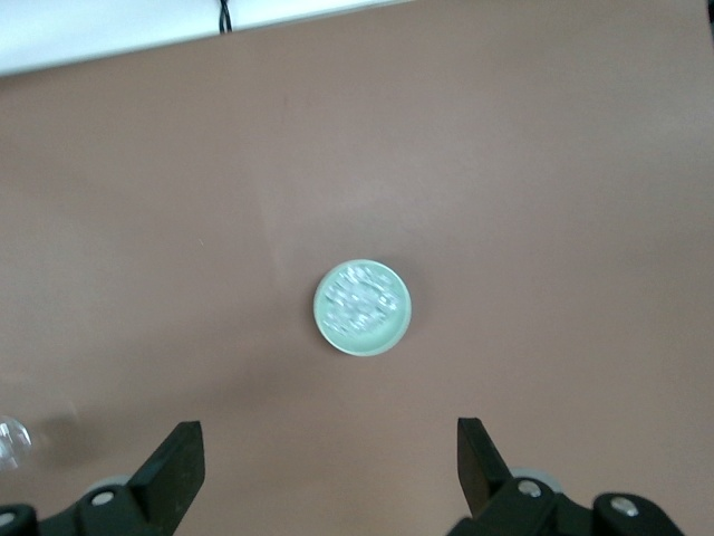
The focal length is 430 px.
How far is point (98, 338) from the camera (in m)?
0.63
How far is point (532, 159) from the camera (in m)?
0.67
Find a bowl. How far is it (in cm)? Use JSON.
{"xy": [326, 325], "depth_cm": 62.3}
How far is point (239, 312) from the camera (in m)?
0.65
